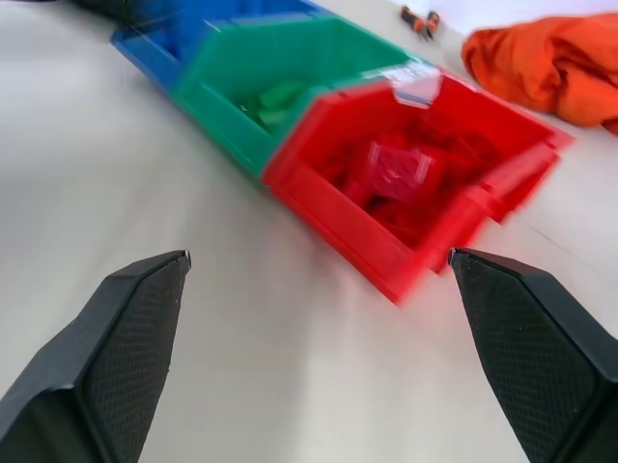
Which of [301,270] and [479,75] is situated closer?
[301,270]

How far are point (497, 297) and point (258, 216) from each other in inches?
7.47

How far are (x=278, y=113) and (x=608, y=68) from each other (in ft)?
1.41

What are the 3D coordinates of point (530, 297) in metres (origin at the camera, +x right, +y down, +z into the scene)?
(0.042, 0.012, 0.069)

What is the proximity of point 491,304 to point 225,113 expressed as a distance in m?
0.23

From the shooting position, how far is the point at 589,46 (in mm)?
445

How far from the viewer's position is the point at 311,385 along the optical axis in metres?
0.18

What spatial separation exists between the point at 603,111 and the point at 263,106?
43.1 cm

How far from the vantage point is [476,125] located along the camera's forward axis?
30.2cm

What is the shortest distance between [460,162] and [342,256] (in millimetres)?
127

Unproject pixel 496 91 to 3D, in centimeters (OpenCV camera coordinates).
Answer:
(25.9, -18.8, 50.5)

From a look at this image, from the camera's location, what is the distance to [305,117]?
0.23 metres

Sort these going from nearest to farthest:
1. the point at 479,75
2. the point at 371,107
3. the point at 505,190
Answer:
the point at 505,190
the point at 371,107
the point at 479,75

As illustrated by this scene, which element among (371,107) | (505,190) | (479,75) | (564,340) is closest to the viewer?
(564,340)

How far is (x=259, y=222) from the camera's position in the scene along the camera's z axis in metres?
0.25

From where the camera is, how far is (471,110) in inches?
11.86

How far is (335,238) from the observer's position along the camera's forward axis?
0.22 m

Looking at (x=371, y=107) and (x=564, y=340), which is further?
(x=371, y=107)

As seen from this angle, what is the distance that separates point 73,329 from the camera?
6.2cm

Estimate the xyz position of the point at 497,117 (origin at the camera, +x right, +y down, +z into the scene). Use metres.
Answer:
(0.151, -0.089, 0.293)

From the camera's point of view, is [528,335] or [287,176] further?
[287,176]

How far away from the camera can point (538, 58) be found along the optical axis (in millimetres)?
457

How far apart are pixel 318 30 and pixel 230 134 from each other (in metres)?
0.16
